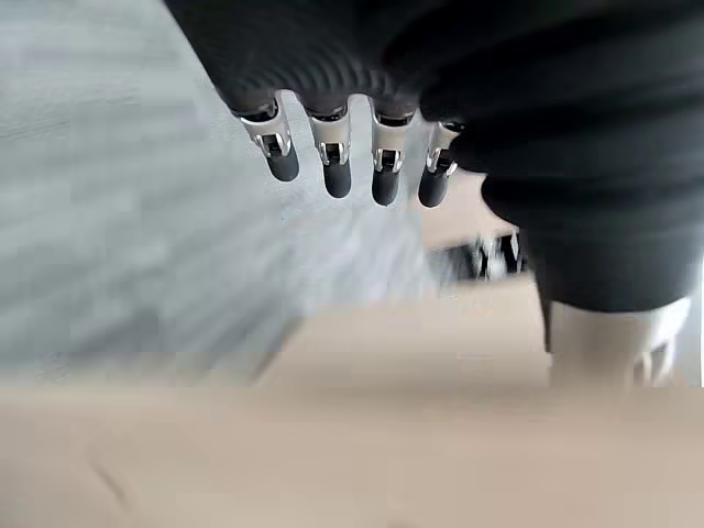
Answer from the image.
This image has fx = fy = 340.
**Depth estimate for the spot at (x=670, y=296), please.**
0.070 m.

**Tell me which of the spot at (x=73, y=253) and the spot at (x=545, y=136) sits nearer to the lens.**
The spot at (x=545, y=136).

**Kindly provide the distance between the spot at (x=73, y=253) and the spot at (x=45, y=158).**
0.165 m.

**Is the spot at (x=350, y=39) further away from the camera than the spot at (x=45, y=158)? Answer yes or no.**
No.

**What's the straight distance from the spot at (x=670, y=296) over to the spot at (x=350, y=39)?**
0.079 m.

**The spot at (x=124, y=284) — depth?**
0.629 m.

